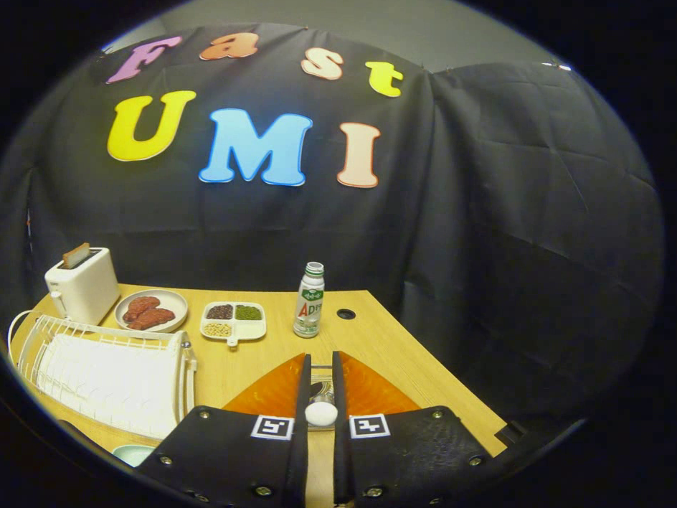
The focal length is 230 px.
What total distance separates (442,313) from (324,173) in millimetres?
765

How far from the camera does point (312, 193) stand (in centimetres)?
81.2

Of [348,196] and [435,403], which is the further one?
[348,196]

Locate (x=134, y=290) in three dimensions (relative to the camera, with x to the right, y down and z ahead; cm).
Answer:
(-62.0, 11.9, 50.6)

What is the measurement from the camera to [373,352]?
468mm

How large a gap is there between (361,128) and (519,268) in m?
0.83

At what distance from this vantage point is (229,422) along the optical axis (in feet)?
0.18

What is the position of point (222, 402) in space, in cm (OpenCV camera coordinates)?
(-18.4, 27.3, 27.1)

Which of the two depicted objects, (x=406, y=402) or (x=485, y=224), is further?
(x=485, y=224)

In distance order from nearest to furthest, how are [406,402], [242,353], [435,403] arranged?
[406,402] → [435,403] → [242,353]

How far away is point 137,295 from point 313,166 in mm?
743

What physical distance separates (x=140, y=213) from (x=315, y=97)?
0.79 meters

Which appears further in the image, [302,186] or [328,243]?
[328,243]

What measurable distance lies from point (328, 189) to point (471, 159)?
0.59 metres

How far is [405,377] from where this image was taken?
38.4 centimetres

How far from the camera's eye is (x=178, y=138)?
0.55 m

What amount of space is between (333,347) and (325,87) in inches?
40.09

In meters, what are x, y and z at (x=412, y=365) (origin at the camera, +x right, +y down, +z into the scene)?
(0.159, 0.265, 0.423)

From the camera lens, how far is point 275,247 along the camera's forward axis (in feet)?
2.64

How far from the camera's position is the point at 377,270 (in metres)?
1.01

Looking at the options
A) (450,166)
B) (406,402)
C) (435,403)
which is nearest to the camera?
(406,402)

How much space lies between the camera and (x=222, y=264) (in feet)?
2.42

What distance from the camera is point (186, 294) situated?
0.61m
